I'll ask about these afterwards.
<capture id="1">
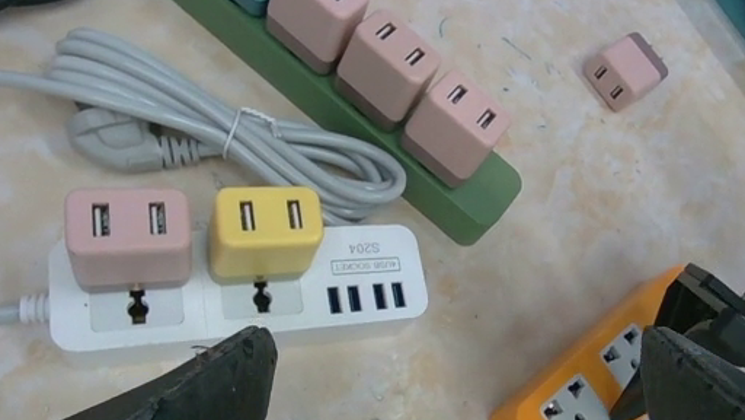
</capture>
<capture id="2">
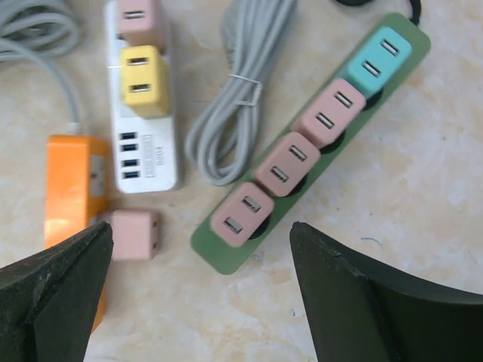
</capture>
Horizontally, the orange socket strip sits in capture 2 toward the left.
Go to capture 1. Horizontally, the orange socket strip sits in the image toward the right.
